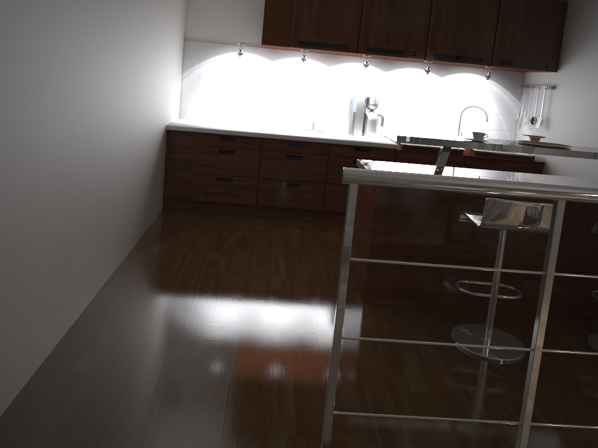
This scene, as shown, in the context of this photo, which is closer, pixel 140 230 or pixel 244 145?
pixel 140 230

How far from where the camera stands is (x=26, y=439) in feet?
6.56

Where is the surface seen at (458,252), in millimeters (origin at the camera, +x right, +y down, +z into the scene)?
(975, 167, 3308)

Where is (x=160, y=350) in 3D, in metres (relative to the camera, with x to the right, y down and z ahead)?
(-0.66, 0.59, 2.63)

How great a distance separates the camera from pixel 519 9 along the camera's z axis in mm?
4505

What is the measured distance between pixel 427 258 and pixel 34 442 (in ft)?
7.32

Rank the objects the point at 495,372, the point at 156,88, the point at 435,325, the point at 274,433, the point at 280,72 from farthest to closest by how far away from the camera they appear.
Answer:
the point at 280,72 > the point at 156,88 > the point at 435,325 > the point at 495,372 > the point at 274,433

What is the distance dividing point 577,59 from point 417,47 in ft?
4.42

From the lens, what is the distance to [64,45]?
2173mm

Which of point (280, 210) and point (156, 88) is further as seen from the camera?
point (280, 210)

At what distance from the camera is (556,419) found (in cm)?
243

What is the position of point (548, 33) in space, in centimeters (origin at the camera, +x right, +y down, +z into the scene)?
(226, -171, 458)

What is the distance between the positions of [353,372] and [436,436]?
49cm

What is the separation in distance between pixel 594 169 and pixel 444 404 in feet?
8.90

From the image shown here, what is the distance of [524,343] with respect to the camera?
3.07 m

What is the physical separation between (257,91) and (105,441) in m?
3.82

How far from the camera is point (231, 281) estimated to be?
3.49 m

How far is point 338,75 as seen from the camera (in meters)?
5.21

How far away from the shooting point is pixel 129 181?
3571mm

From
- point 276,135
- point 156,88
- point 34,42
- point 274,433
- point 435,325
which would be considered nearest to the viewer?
point 34,42

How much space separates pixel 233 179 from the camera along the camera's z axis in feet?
15.8

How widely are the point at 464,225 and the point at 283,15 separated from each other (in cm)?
246

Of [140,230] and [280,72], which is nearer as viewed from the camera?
[140,230]
